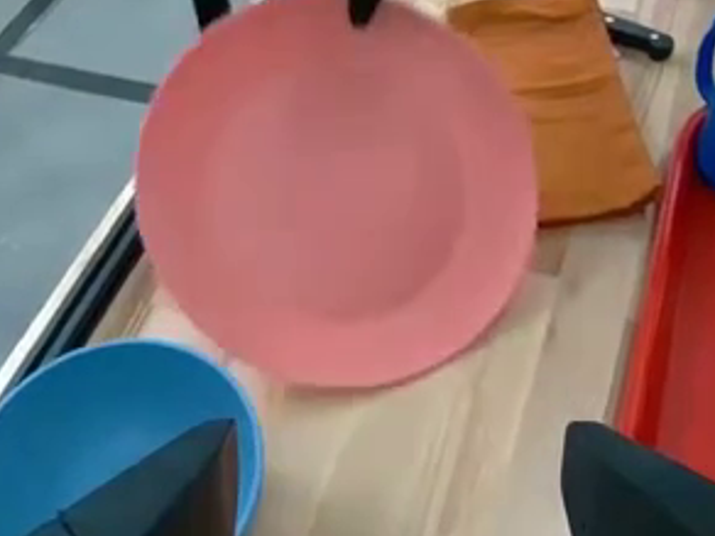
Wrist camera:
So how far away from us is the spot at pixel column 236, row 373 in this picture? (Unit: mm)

487

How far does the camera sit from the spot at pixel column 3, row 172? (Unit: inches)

73

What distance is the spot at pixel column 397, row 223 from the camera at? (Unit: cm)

48

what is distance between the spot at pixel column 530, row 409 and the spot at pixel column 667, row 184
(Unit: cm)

19

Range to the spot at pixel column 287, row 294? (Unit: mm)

475

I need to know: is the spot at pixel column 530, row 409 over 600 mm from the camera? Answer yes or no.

No

